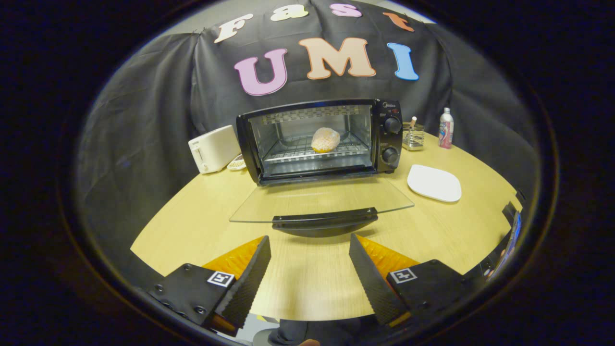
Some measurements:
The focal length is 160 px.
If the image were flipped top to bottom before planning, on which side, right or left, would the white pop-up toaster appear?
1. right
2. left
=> 2.
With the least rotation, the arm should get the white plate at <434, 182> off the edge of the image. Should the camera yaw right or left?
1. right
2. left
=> 2.
